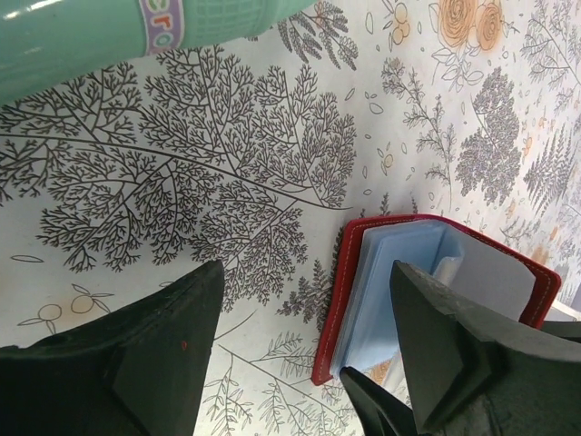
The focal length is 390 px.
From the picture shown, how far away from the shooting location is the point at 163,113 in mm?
129

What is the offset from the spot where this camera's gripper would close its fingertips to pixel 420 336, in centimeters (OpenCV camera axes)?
(3.0, 1.4, -4.0)

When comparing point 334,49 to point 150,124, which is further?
point 334,49

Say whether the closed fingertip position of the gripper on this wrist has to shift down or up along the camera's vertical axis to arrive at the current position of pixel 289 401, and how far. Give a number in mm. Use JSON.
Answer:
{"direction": "down", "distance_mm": 85}

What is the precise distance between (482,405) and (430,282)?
1.97 inches

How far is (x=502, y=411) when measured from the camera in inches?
2.42

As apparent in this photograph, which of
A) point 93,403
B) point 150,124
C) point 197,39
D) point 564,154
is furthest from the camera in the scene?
point 564,154

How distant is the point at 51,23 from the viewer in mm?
76

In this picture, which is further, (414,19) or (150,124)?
(414,19)

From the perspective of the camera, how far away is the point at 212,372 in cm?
17.7

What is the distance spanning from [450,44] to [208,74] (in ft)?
0.495

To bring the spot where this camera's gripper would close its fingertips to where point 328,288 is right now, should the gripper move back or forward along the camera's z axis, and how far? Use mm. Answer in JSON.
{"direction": "forward", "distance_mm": 63}

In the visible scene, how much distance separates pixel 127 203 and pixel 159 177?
1.3 centimetres

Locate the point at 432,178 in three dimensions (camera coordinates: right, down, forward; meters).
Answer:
(0.092, -0.025, 0.246)

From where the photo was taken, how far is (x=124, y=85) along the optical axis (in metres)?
0.119

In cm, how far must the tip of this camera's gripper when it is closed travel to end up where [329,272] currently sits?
6.1

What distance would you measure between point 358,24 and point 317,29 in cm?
2.4

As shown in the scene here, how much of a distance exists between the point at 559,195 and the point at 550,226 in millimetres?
42

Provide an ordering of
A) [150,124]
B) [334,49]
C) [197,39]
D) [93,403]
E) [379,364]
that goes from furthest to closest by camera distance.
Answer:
[379,364]
[334,49]
[150,124]
[197,39]
[93,403]

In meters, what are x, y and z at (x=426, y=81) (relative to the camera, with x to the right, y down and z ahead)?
(0.075, -0.075, 0.210)

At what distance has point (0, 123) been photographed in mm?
104

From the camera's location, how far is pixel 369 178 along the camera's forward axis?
20.6cm

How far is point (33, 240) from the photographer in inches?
4.60

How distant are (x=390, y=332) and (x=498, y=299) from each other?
0.072 meters

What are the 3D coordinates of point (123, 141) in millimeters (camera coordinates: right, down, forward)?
(-51, -24, 124)

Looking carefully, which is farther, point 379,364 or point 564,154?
point 564,154

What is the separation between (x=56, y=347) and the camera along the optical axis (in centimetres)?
7.0
